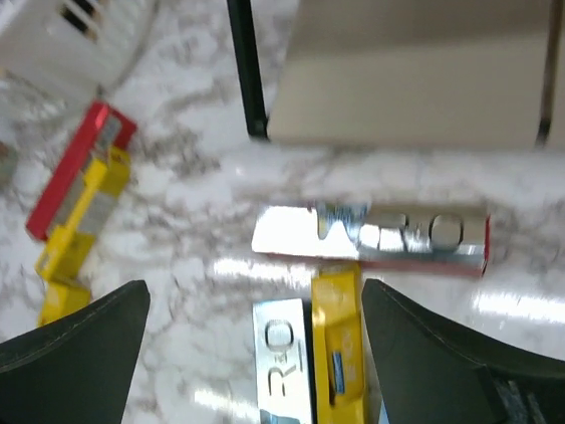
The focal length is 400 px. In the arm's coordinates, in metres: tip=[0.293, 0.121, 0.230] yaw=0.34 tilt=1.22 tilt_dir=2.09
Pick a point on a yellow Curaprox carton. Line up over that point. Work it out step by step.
Yellow Curaprox carton: at (337, 326)
Where the gripper would land: (371, 328)
Gap right in the image: about -0.020 m
Gap up in the image: about 0.000 m
Image right, in the arm's axes = (cos(yaw), sin(yaw)) = (cos(0.34), sin(0.34)) = (0.943, 0.333)
Image up, in the arm's axes = (-sin(yaw), cos(yaw)) = (-0.333, 0.943)
Move = gap right * image right + gap up * image up = -0.020 * (0.943, 0.333) + 0.000 * (-0.333, 0.943) = (-0.019, -0.007) m
Goal = tip + move = (0.293, 0.121) + (-0.019, -0.007) = (0.274, 0.114) m
Distance to move = sqrt((-0.019)^2 + (-0.007)^2) = 0.02025 m
Lined up before the move (within 0.02 m)? 0.02025 >= 0.02, so no
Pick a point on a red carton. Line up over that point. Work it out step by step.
Red carton: at (104, 129)
Where the gripper would land: (371, 328)
Gap right in the image: about -0.292 m
Gap up in the image: about 0.245 m
Image right, in the arm's axes = (cos(yaw), sin(yaw)) = (cos(0.34), sin(0.34)) = (0.943, 0.333)
Image up, in the arm's axes = (-sin(yaw), cos(yaw)) = (-0.333, 0.943)
Move = gap right * image right + gap up * image up = -0.292 * (0.943, 0.333) + 0.245 * (-0.333, 0.943) = (-0.357, 0.134) m
Goal = tip + move = (0.293, 0.121) + (-0.357, 0.134) = (-0.064, 0.255) m
Distance to move = sqrt((-0.357)^2 + 0.134^2) = 0.381 m
Lined up before the move (within 0.02 m)? 0.381 >= 0.02, so no
